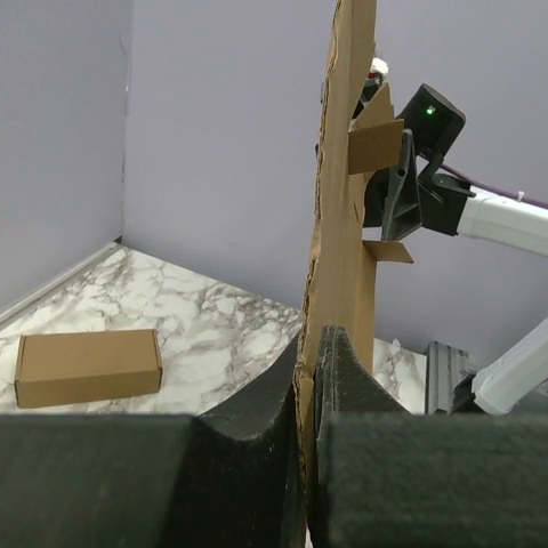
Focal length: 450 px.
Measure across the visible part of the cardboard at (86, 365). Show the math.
Real span ≈ 10.3 cm
Endpoints: (84, 333), (90, 401)
Span in pixels = √((90 − 84)² + (401 − 333)²) = 68 px
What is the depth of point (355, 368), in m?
0.10
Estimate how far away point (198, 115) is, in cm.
86.0
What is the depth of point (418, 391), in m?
0.87
